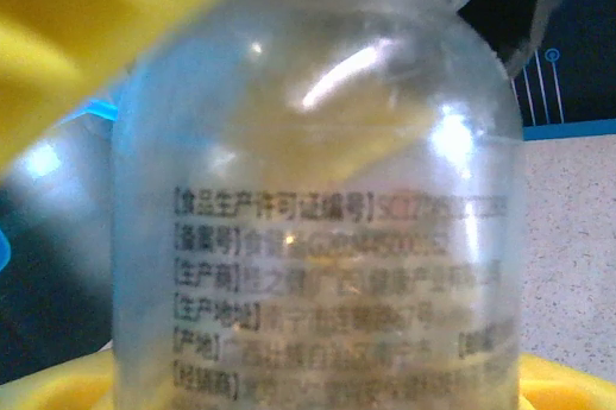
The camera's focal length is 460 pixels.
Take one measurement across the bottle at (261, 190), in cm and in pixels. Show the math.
Real size ≈ 5.3 cm
Endpoints: (115, 190), (519, 190)
Size in the image = 519 − 115 = 404 px
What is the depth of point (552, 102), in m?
0.63
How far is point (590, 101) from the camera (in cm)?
59.9
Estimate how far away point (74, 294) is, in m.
0.53
